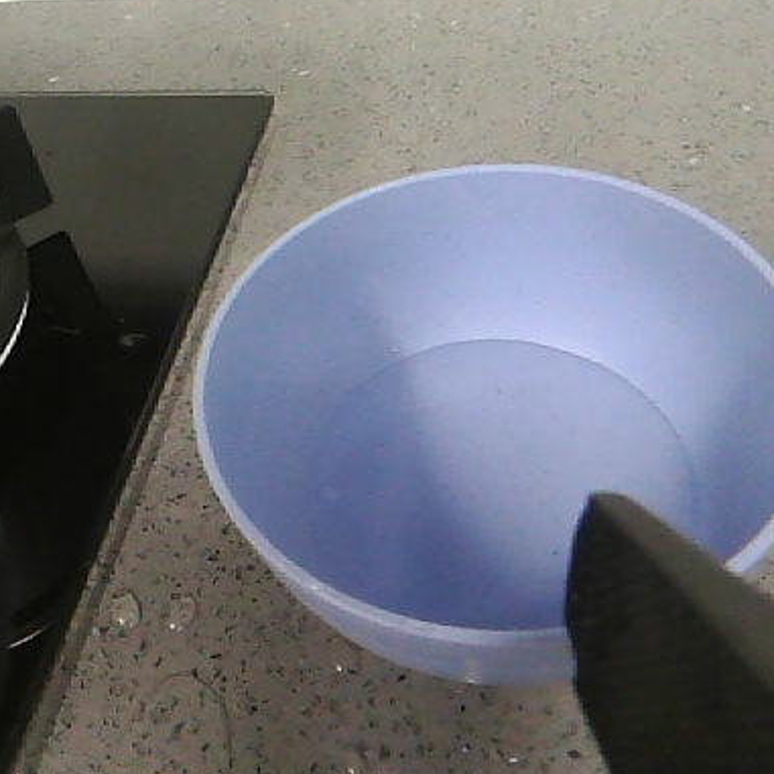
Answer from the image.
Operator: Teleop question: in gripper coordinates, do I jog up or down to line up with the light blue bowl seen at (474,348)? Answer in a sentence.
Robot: In the gripper's own frame, the vertical direction toward the light blue bowl seen at (474,348) is down.
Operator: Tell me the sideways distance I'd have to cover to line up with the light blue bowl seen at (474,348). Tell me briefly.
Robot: Maybe 0.060 m right.
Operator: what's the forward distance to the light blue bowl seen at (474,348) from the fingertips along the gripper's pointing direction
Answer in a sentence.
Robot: The light blue bowl seen at (474,348) is 0.195 m ahead.
